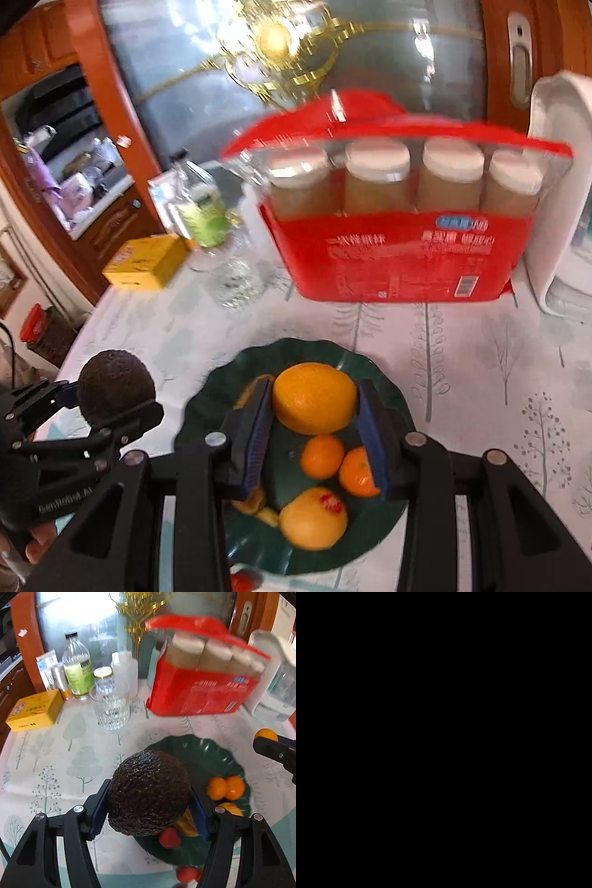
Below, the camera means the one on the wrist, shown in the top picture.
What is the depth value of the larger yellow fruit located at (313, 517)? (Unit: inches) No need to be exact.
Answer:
Approx. 6 in
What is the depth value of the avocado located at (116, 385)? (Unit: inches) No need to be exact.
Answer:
Approx. 6 in
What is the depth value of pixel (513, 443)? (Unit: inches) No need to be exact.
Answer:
Approx. 7 in
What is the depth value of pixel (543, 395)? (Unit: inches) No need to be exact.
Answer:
Approx. 8 in
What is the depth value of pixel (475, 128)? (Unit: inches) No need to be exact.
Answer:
Approx. 6 in
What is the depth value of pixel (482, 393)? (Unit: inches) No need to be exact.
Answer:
Approx. 9 in
